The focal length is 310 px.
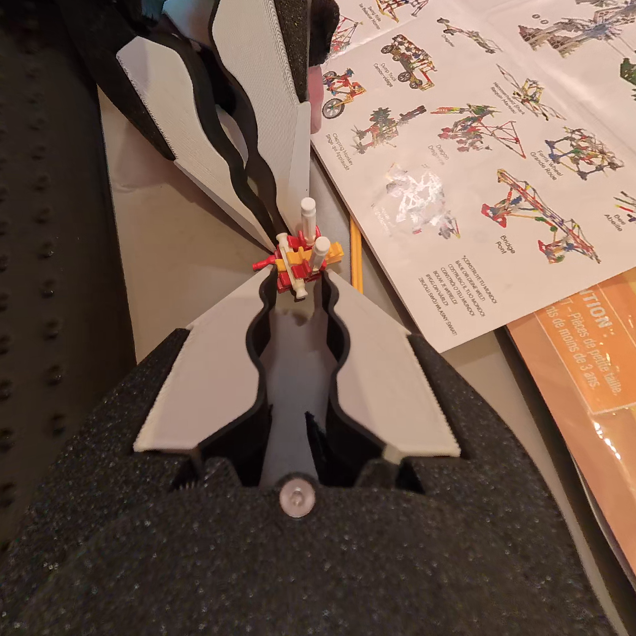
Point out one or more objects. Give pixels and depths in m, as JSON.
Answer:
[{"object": "thin yellow stick", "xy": [357, 260], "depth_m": 0.159}, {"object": "orange box", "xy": [605, 406], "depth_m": 0.132}]

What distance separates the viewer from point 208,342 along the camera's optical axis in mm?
88

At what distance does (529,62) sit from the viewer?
7.20 inches

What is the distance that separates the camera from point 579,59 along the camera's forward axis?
181 millimetres

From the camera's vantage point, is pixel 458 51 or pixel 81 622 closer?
pixel 81 622

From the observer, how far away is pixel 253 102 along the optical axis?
0.374 feet

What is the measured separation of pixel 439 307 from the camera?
14.3 centimetres

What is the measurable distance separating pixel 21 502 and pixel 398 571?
0.518 feet

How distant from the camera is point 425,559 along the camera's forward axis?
48 millimetres

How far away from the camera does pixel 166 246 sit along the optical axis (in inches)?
6.63

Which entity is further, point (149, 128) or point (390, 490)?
point (149, 128)

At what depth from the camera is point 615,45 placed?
0.182 m

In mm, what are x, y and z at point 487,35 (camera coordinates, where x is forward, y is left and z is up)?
(189, -106, 178)

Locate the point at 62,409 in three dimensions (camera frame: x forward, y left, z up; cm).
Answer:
(13.1, 11.4, -4.0)

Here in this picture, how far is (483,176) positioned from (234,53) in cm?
12.7

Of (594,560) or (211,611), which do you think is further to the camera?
(594,560)

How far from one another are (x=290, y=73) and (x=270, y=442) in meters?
0.153

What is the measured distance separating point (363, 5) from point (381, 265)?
182mm
